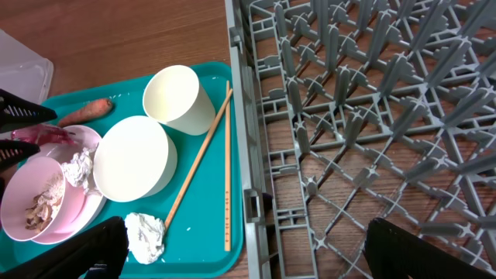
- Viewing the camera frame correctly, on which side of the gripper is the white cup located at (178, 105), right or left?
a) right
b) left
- b
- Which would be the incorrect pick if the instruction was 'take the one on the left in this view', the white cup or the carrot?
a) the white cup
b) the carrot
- a
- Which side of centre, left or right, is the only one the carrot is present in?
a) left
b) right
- a
